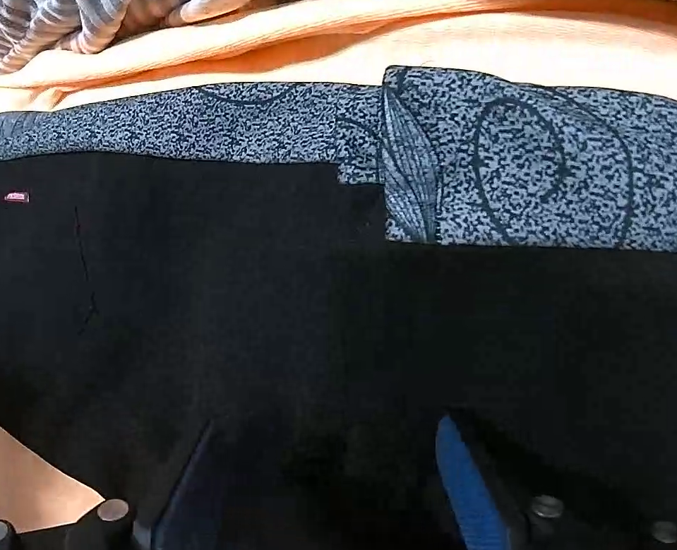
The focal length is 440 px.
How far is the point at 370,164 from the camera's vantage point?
0.144 m

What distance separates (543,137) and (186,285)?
0.441 feet

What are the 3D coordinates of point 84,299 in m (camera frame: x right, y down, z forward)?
(-0.113, 0.009, 0.171)

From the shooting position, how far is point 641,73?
13.8 cm

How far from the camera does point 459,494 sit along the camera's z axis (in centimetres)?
9.2

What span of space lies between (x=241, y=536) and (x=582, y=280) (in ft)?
0.469

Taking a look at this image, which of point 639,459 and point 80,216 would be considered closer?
point 639,459

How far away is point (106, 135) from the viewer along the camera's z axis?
189 millimetres

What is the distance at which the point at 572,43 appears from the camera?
0.150 meters

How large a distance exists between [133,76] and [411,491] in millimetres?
265

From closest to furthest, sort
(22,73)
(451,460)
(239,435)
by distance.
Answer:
(451,460) → (239,435) → (22,73)

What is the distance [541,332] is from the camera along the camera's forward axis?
0.119 meters

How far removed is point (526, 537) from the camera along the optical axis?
6.5cm

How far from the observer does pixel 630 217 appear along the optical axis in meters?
0.116

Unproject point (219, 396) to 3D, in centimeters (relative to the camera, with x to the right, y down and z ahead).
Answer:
(-4.1, 4.1, 14.2)

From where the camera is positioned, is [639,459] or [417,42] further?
[417,42]

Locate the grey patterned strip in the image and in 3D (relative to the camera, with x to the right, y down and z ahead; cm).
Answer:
[621, 171], at (9.1, -3.5, 11.7)

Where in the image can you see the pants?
[339,341]

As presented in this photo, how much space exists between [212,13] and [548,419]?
23.6cm
